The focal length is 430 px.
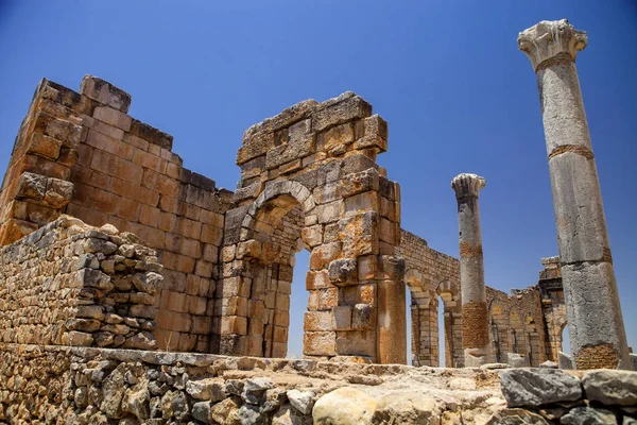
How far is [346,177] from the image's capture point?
7.27 meters

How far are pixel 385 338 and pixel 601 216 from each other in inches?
157

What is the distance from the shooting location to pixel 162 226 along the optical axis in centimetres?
918

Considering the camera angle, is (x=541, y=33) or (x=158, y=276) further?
(x=541, y=33)

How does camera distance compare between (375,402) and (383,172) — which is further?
(383,172)

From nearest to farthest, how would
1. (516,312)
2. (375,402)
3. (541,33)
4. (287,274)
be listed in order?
(375,402) → (541,33) → (287,274) → (516,312)

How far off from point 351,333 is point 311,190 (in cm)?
270

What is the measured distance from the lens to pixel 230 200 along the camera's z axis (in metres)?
10.5

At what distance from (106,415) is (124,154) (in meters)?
6.38

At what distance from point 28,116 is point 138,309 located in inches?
212

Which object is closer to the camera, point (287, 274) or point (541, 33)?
point (541, 33)

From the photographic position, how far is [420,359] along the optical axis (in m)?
17.1

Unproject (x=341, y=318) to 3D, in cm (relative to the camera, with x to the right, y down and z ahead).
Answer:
(36, 166, 674)

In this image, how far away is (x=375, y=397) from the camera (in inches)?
89.5

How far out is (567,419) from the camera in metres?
1.63

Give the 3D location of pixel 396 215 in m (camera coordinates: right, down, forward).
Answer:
(1.33, 0.05, 7.34)

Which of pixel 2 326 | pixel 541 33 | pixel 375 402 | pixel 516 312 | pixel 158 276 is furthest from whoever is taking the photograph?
pixel 516 312

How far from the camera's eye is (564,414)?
5.42 ft

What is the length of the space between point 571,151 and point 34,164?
9142mm

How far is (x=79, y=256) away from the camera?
4.86 meters

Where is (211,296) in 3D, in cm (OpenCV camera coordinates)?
(-233, 184, 938)

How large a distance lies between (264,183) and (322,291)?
3000 millimetres

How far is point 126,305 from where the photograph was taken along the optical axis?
508 cm
